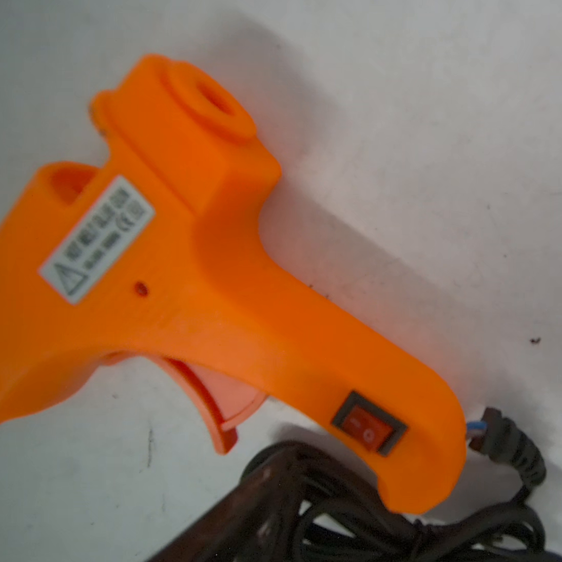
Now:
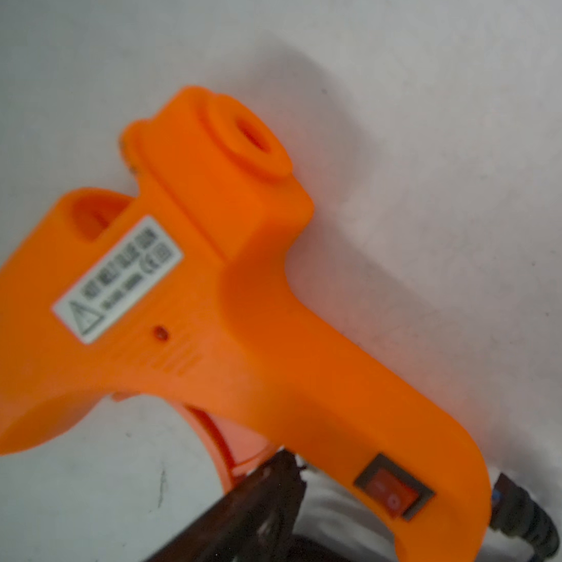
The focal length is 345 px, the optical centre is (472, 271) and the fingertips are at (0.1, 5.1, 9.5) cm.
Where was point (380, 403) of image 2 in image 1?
[351, 346]
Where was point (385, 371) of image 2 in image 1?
[359, 321]
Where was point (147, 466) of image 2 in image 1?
[134, 426]
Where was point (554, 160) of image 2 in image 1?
[500, 104]
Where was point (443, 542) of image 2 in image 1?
[420, 475]
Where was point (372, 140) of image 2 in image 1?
[327, 96]
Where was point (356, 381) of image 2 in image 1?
[328, 327]
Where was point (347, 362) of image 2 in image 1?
[318, 310]
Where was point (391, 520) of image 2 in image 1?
[368, 455]
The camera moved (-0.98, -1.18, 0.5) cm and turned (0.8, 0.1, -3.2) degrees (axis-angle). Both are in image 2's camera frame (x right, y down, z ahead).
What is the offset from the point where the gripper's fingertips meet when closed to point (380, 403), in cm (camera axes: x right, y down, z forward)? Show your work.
In image 1: (351, 346)
Lens distortion: small
Corrected for the turn = (351, 346) rotated by (-0.8, -0.1, 3.2) degrees = (346, 344)
Disparity in y = 344 - 403 = -59 px
Pixels from centre = 344 - 271 = 73 px
Depth = (focal length × move down - pixels from centre × move ahead) / disparity = (345 × (-1.18) - 73 × 0.5) / (-59) = (-407.1 - 36.5) / (-59) = -443.6 / (-59) = 7.5 cm
Right of the camera ≈ -2.0 cm
Down from the camera ≈ 2.7 cm
From the fingertips = (right, down, depth) - fingertips = (-2.0, 2.7, 7.5) - (0.1, 5.1, 9.5) = (-2.1, -2.4, -2.0) cm
Between the fingers? no
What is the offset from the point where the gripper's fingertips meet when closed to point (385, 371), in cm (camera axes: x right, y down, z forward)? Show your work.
In image 1: (359, 321)
Lens distortion: small
Corrected for the turn = (359, 321) rotated by (-0.8, -0.1, 3.2) degrees = (355, 320)
Disparity in y = 320 - 371 = -51 px
Pixels from centre = 320 - 271 = 49 px
Depth = (focal length × move down - pixels from centre × move ahead) / disparity = (345 × (-1.18) - 49 × 0.5) / (-51) = (-407.1 - 24.5) / (-51) = -431.6 / (-51) = 8.5 cm
Right of the camera ≈ -2.1 cm
Down from the camera ≈ 2.3 cm
From the fingertips = (right, down, depth) - fingertips = (-2.1, 2.3, 8.5) - (0.1, 5.1, 9.5) = (-2.2, -2.8, -1.0) cm
Between the fingers? no
